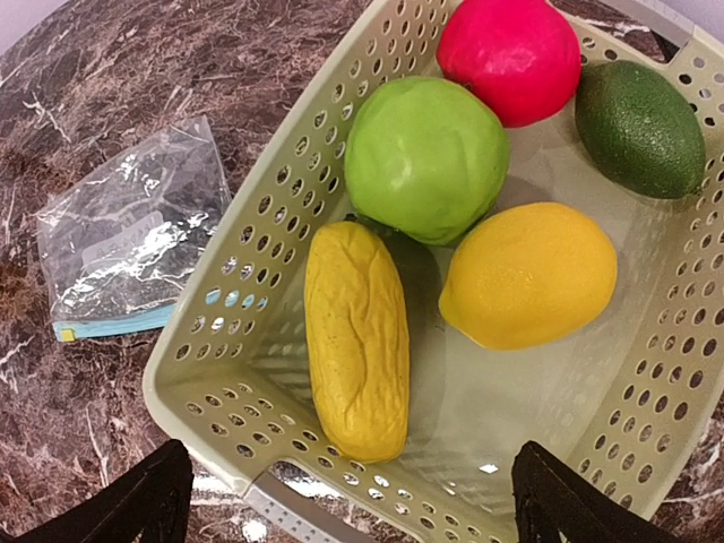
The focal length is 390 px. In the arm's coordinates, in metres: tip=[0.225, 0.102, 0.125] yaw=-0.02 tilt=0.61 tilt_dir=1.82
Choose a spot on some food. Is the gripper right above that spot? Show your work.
Food: pixel (639, 130)
Going straight down, the gripper lands at: (384, 411)
Error right in the picture ≈ 0.131 m
Error up in the picture ≈ 0.126 m
Picture right, in the arm's axes = (cos(yaw), sin(yaw)) = (cos(-0.02), sin(-0.02)) = (1.000, -0.020)
Picture up, in the arm's axes = (-sin(yaw), cos(yaw)) = (0.020, 1.000)
Move = error right · picture right + error up · picture up = 0.131 · (1.000, -0.020) + 0.126 · (0.020, 1.000) = (0.134, 0.123) m
New position = tip + move = (0.225, 0.102) + (0.134, 0.123) = (0.359, 0.225) m
Length of the move = √(0.134² + 0.123²) = 0.182 m
Lined up (within 0.02 m)? 0.182 ≥ 0.02, so no
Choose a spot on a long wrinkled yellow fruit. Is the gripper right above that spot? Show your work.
Long wrinkled yellow fruit: pixel (358, 336)
Going straight down, the gripper lands at: (384, 411)
Error right in the picture ≈ -0.011 m
Error up in the picture ≈ 0.035 m
Picture right, in the arm's axes = (cos(yaw), sin(yaw)) = (cos(-0.02), sin(-0.02)) = (1.000, -0.020)
Picture up, in the arm's axes = (-sin(yaw), cos(yaw)) = (0.020, 1.000)
Move = error right · picture right + error up · picture up = -0.011 · (1.000, -0.020) + 0.035 · (0.020, 1.000) = (-0.010, 0.035) m
New position = tip + move = (0.225, 0.102) + (-0.010, 0.035) = (0.215, 0.137) m
Length of the move = √((-0.010)² + 0.035²) = 0.036 m
Lined up (within 0.02 m)? 0.036 ≥ 0.02, so no
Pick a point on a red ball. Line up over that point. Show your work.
Red ball: pixel (511, 50)
Going straight down, the gripper lands at: (384, 411)
Error right in the picture ≈ 0.065 m
Error up in the picture ≈ 0.157 m
Picture right, in the arm's axes = (cos(yaw), sin(yaw)) = (cos(-0.02), sin(-0.02)) = (1.000, -0.020)
Picture up, in the arm's axes = (-sin(yaw), cos(yaw)) = (0.020, 1.000)
Move = error right · picture right + error up · picture up = 0.065 · (1.000, -0.020) + 0.157 · (0.020, 1.000) = (0.068, 0.156) m
New position = tip + move = (0.225, 0.102) + (0.068, 0.156) = (0.293, 0.258) m
Length of the move = √(0.068² + 0.156²) = 0.170 m
Lined up already (within 0.02 m)? 0.170 ≥ 0.02, so no
